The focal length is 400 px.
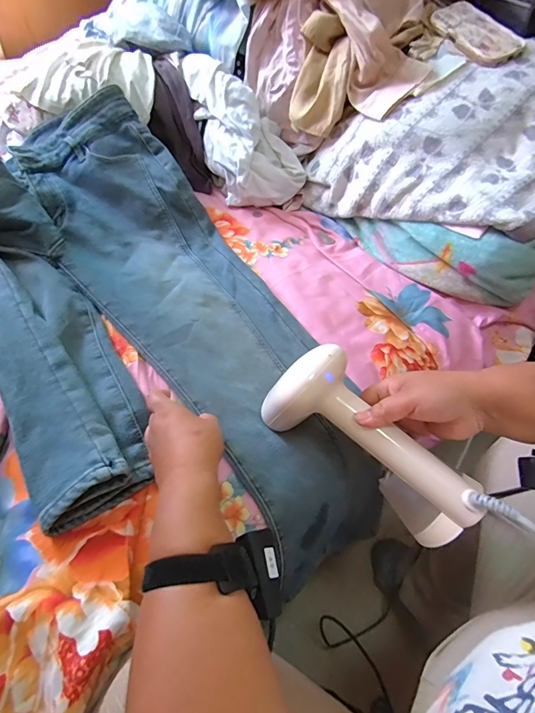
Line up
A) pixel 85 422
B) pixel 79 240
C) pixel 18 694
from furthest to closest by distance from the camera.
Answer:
pixel 79 240 > pixel 85 422 > pixel 18 694

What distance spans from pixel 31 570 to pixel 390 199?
67.4cm

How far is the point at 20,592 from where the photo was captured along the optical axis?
354 millimetres

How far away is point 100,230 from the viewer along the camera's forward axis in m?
0.651

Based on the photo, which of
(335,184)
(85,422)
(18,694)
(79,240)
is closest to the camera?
(18,694)

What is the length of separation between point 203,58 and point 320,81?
236 millimetres

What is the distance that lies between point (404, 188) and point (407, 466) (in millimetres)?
452

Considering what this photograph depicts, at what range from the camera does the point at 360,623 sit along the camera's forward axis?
0.834m

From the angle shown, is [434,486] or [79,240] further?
[79,240]

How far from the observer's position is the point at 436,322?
0.631 metres

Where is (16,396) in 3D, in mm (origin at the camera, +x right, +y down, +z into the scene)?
(-271, 43, 438)

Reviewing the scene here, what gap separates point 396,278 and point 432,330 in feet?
0.357

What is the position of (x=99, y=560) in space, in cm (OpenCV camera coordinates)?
(-15.5, 18.9, 37.5)

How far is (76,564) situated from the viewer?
37.5 cm

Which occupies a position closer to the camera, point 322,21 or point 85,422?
point 85,422

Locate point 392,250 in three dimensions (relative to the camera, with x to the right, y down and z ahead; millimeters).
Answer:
(213, -181, 681)

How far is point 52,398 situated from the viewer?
0.443 metres

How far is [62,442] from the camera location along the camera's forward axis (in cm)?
41.9

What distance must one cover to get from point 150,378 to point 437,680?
423mm

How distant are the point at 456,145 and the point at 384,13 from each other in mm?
328

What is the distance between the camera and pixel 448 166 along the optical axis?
61.4 centimetres

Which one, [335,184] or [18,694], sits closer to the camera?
[18,694]

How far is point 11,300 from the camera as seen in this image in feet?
1.685
